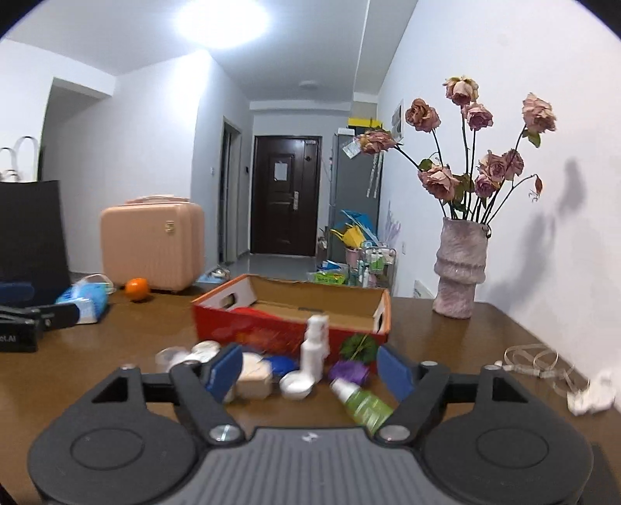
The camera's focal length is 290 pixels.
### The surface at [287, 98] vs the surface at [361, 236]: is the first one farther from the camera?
yes

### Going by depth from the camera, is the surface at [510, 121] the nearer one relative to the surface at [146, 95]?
yes

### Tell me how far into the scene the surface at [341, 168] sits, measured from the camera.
3.03 m

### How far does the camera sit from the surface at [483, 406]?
0.06 m

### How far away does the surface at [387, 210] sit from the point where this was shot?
2.66 m

